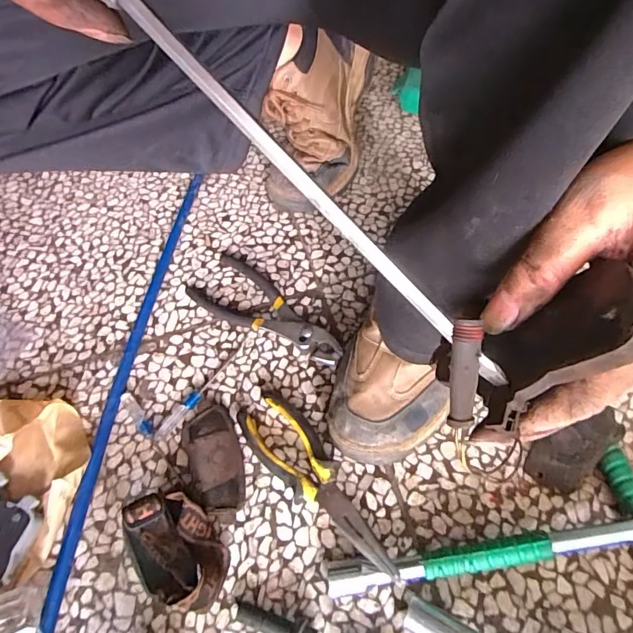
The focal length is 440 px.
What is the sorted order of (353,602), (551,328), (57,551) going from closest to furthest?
(551,328)
(353,602)
(57,551)

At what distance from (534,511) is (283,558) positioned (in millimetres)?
213

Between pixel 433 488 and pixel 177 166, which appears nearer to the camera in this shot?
pixel 433 488

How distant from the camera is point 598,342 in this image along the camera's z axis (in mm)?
141

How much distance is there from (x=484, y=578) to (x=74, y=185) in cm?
67.2

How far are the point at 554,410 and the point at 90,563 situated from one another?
1.292ft

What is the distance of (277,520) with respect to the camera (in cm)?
38.3

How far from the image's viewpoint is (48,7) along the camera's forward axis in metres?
0.12

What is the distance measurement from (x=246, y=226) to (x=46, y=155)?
22.0 centimetres

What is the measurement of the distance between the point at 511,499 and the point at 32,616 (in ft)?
1.30

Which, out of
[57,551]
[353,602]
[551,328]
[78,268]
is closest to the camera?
[551,328]

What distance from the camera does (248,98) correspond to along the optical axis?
46.9 cm

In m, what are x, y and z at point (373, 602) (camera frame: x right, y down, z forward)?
(0.045, 0.221, 0.346)

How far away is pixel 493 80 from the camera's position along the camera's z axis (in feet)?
0.65

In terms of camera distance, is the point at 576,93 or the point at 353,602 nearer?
the point at 576,93

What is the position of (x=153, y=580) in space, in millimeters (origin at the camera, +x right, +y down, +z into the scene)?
(-119, 193, 336)

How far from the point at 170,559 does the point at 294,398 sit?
0.539 ft

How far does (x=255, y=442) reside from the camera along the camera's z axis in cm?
40.1

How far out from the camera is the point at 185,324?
49.2 cm

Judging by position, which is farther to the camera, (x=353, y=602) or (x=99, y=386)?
(x=99, y=386)

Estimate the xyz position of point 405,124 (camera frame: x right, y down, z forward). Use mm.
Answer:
(133, -285, 632)

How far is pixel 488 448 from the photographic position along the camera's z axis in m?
0.39

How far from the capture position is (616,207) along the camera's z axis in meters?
0.15
